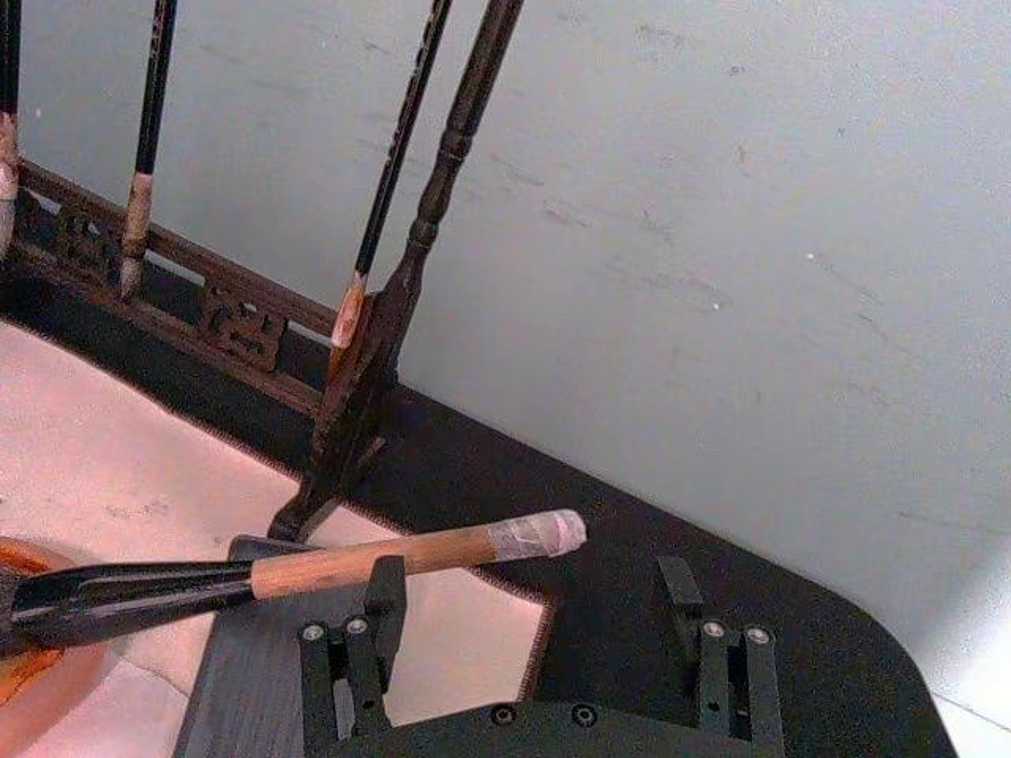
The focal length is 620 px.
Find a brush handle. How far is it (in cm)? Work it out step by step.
Location: (553, 532)
Edges: (252, 577), (583, 529)
Span in pixels = √((583 − 252)² + (577 − 529)²) = 334 px
Actual span ≈ 11.4 cm
Distance = focal length × actual span ÷ span in pixels = 620 × 11.4 ÷ 334 = 21.2 cm
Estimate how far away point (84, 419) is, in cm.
33.4
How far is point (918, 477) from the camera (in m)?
0.416
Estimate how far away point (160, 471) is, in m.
0.321
